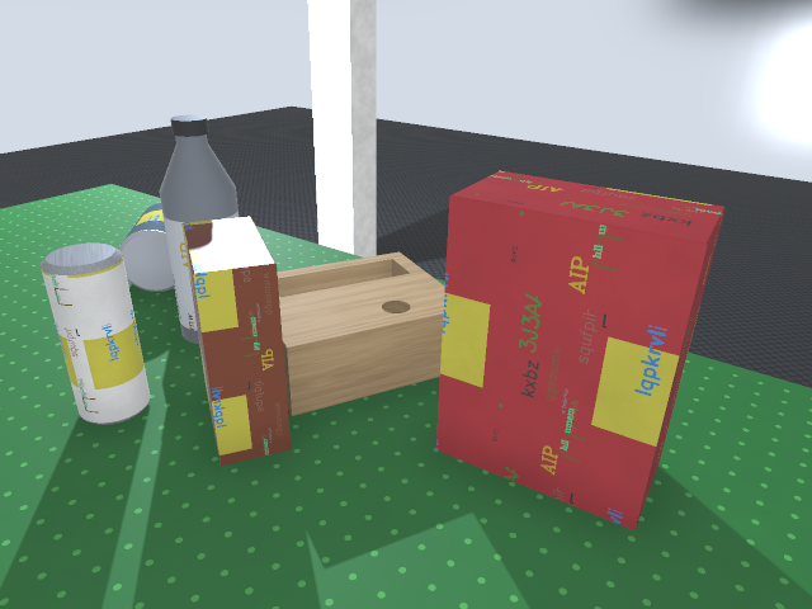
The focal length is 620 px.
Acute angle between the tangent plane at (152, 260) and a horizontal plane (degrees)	90
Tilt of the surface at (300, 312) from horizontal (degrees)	0
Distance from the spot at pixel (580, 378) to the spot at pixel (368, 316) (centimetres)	20.1
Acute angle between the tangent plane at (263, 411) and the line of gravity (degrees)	0
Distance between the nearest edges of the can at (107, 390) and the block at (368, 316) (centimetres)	9.8
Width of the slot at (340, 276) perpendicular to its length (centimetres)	4.1
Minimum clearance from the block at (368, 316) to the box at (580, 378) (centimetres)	4.8
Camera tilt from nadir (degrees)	64
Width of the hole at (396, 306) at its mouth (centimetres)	2.5
